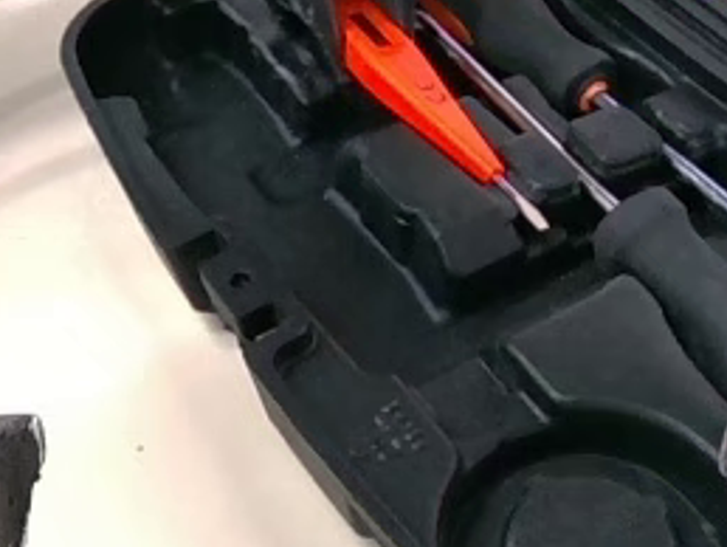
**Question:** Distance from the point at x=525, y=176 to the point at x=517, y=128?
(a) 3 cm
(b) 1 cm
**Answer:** (a) 3 cm

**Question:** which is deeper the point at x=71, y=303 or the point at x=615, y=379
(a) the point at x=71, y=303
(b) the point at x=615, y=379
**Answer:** (a) the point at x=71, y=303

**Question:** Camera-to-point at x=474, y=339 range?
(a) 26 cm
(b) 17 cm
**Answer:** (a) 26 cm

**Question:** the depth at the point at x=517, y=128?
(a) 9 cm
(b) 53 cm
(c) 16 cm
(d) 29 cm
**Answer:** (d) 29 cm

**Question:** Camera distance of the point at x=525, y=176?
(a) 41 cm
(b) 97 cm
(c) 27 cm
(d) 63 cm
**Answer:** (c) 27 cm

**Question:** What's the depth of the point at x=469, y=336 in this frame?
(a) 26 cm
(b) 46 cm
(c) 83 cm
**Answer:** (a) 26 cm

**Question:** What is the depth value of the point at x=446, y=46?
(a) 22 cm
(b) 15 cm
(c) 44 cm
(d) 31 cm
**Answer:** (d) 31 cm

